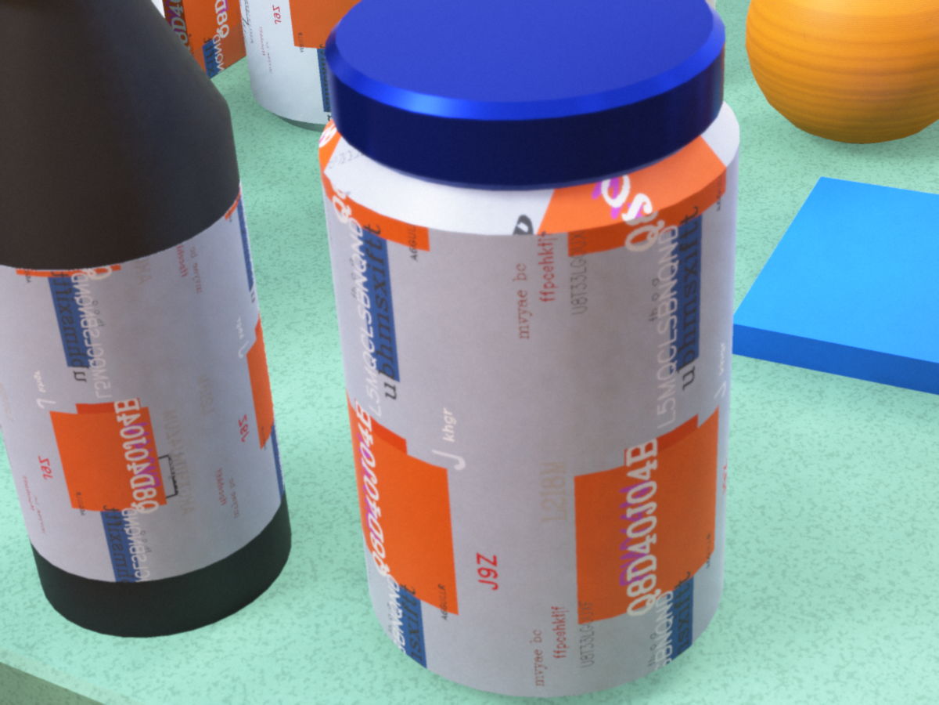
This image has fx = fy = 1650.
[INFO] range the jar at (535,328) to the point at (702,697) (cm): 9
[INFO] range the point at (341,318) to the point at (479,416) (cm): 3
[INFO] range the point at (486,549) to the point at (142,384) (cm): 7
